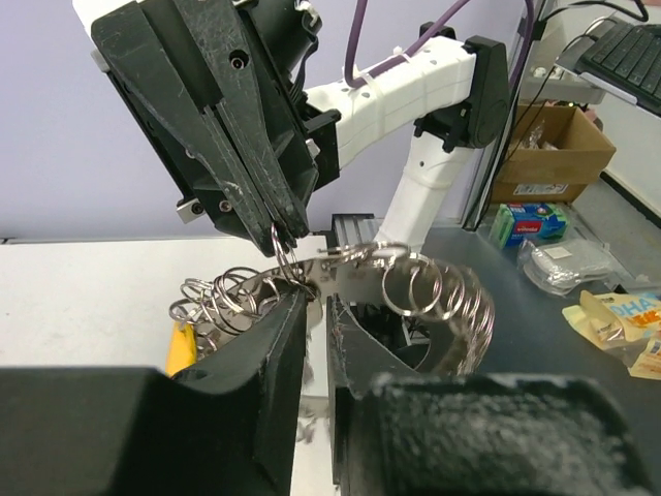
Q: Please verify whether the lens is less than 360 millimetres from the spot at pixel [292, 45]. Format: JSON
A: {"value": true}
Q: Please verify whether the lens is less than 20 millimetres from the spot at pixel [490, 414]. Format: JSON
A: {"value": false}
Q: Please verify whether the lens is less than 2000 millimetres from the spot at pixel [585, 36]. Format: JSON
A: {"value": true}
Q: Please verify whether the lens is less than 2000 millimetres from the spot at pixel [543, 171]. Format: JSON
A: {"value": true}
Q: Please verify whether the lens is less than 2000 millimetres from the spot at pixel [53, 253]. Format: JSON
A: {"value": true}
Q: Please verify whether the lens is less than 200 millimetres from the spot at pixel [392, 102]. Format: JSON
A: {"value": false}
